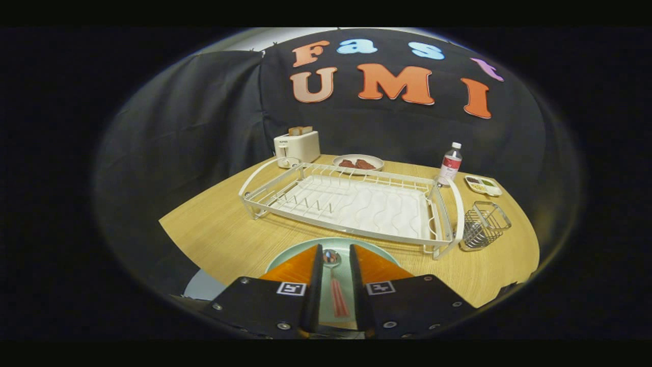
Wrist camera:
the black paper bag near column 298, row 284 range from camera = no black paper bag in view
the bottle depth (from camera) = 44.0 cm
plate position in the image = column 336, row 243
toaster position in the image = column 298, row 145
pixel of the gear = no gear in this image
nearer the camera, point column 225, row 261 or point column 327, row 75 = point column 225, row 261
